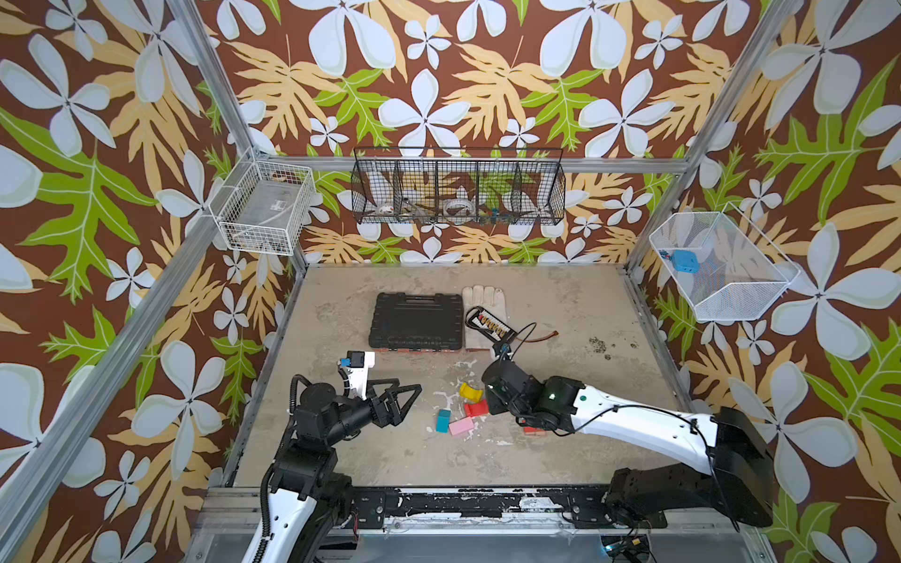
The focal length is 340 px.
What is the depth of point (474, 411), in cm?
87.7
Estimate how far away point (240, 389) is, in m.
0.906
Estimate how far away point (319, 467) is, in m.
0.543
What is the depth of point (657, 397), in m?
0.926
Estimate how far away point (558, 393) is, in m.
0.565
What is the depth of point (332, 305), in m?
1.118
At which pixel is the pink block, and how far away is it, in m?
(463, 425), 0.867 m
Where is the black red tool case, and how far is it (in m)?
(399, 322), 1.012 m
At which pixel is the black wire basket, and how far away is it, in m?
(397, 185), 0.980 m
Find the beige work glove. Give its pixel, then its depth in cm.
(493, 299), 111.4 cm
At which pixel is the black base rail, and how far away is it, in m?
(575, 507), 0.757 m
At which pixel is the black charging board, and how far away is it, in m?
(503, 335), 1.013 m
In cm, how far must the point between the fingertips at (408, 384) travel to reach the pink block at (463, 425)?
23.8
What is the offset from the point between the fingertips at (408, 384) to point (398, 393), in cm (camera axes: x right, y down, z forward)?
-0.9, -0.3, -8.2
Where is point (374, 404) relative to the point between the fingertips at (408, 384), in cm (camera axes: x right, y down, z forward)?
-5.2, 1.5, -9.3
